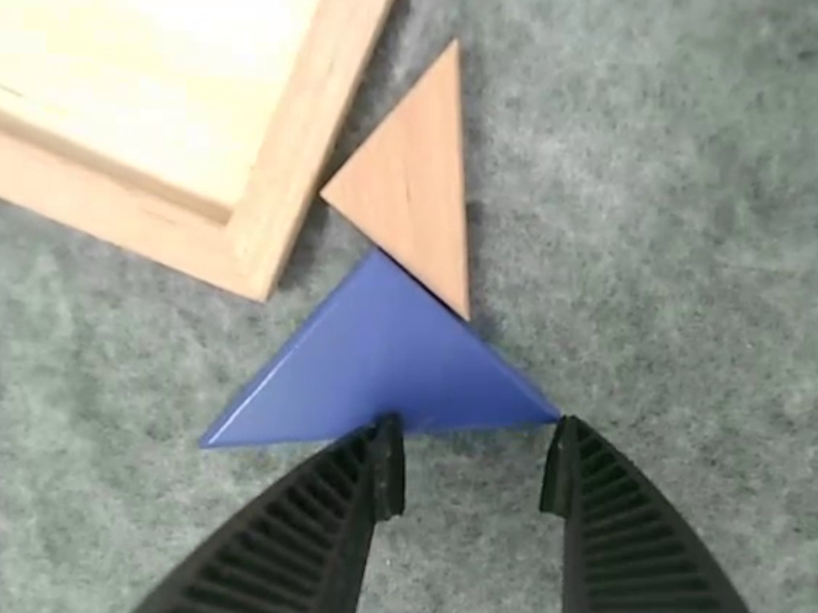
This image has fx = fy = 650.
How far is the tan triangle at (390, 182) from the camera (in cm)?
10.8
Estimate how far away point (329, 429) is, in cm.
11.6
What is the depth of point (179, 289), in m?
0.119
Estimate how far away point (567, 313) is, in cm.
12.8
